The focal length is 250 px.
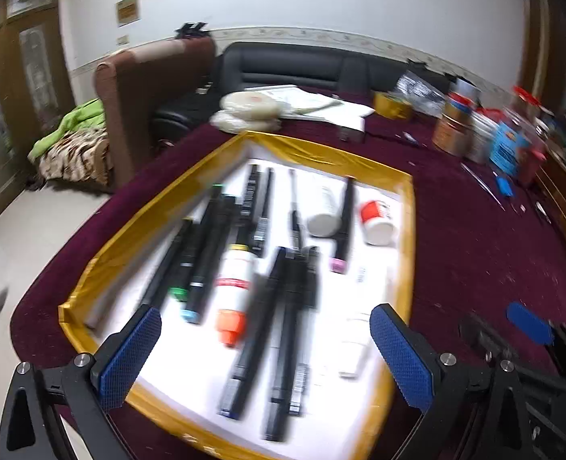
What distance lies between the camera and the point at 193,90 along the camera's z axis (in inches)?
54.67

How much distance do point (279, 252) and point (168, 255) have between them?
97 mm

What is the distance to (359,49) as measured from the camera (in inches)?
51.01

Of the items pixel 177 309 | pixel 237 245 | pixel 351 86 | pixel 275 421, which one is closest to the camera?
pixel 275 421

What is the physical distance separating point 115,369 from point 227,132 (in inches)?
16.14

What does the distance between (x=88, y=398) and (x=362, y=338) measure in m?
0.156

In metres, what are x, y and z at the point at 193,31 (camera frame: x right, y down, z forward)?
(-0.605, -1.445, 1.278)

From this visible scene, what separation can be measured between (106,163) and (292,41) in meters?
1.475

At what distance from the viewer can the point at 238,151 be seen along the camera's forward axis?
318 mm

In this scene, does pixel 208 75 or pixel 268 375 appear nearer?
pixel 268 375

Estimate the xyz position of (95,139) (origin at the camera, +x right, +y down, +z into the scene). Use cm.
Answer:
(-118.0, -59.2, 117.5)

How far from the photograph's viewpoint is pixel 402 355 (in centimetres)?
7.6

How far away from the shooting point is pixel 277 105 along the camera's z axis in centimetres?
41.9

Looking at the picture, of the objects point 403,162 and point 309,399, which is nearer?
point 309,399

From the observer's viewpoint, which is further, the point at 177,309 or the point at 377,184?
the point at 377,184

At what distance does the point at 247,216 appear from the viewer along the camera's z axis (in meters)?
0.239

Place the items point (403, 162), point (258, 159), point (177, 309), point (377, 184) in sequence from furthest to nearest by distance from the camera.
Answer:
point (403, 162) → point (258, 159) → point (377, 184) → point (177, 309)

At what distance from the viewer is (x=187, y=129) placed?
1.147 metres

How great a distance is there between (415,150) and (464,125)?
0.141m

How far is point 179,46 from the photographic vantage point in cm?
112.4

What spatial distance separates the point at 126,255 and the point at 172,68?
1.462 m

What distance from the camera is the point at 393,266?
223 millimetres

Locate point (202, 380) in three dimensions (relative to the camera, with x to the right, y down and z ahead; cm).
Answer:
(-5.3, 10.3, 14.0)
